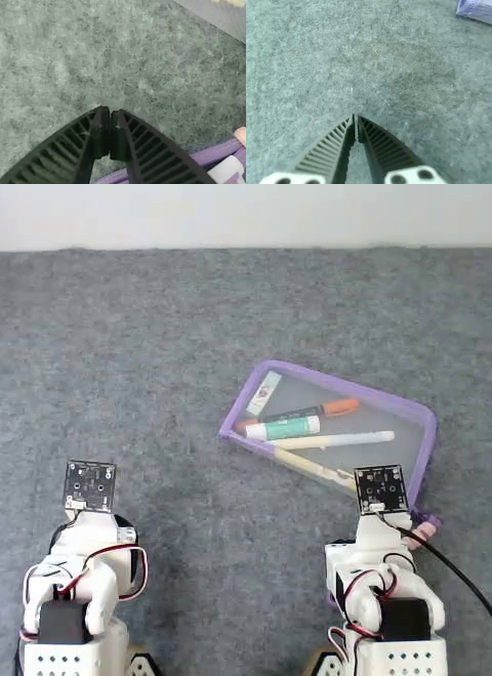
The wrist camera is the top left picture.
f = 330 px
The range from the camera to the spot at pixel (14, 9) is 5.6 in.
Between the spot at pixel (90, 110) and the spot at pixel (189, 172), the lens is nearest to the spot at pixel (189, 172).
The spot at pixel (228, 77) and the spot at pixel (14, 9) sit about 3.8 in from each other.
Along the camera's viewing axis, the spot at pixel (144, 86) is 5.4 in out.
